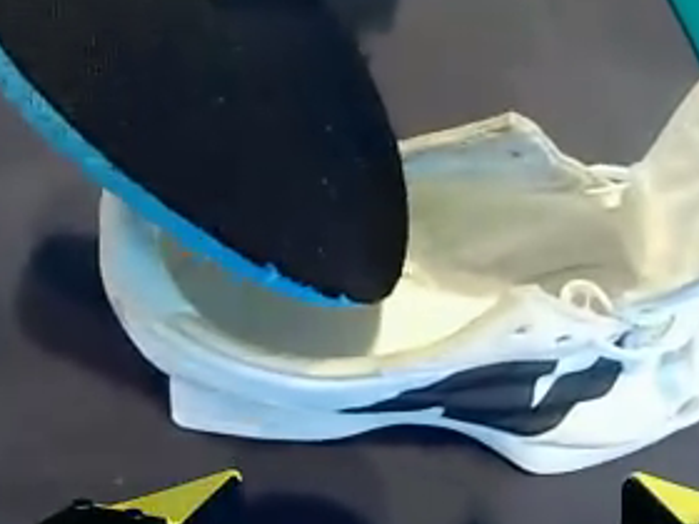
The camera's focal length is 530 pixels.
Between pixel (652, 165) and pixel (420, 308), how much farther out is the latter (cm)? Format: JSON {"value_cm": 6.0}
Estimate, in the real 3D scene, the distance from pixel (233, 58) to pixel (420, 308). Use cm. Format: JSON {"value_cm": 13.4}
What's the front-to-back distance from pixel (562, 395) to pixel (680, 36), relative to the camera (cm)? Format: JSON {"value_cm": 19.5}
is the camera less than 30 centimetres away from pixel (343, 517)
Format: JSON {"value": true}
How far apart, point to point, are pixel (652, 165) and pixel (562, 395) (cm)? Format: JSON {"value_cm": 8.5}
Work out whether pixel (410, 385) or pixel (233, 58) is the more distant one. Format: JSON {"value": "pixel (410, 385)"}
